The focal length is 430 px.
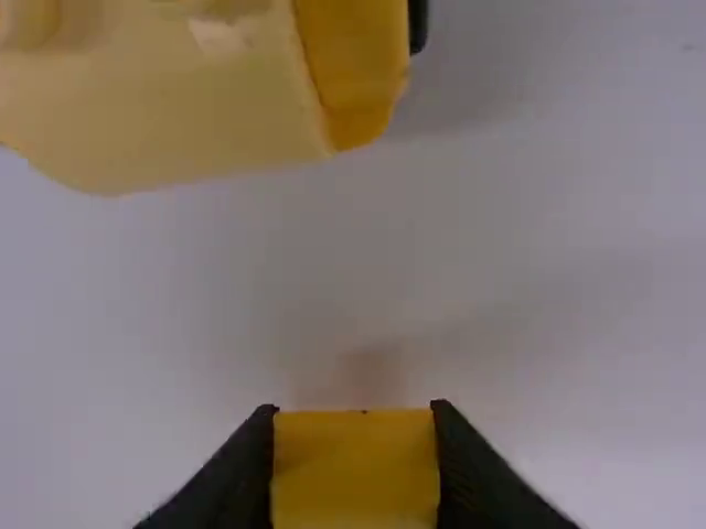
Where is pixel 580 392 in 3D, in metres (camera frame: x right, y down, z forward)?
(0.062, 0.034, 0.118)

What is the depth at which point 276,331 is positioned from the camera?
0.348 ft

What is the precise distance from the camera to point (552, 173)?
84 millimetres

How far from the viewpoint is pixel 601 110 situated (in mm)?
78

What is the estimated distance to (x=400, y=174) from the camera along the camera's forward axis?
0.084 meters

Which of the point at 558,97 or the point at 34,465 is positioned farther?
the point at 34,465

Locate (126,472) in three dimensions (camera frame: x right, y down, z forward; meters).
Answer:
(-0.074, 0.066, 0.139)

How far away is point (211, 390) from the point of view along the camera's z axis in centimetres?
11.8

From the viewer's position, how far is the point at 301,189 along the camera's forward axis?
0.282 ft

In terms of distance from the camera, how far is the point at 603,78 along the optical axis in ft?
0.245

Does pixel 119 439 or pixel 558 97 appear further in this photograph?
pixel 119 439

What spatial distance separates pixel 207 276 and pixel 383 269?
0.039m

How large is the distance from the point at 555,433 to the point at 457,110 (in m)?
0.100

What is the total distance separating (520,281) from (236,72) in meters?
0.077

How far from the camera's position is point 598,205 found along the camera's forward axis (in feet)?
0.287

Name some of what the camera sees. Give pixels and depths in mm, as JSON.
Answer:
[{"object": "yellow block", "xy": [355, 485], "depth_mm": 77}]

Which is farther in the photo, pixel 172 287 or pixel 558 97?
pixel 172 287

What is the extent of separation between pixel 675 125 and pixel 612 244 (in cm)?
2.5
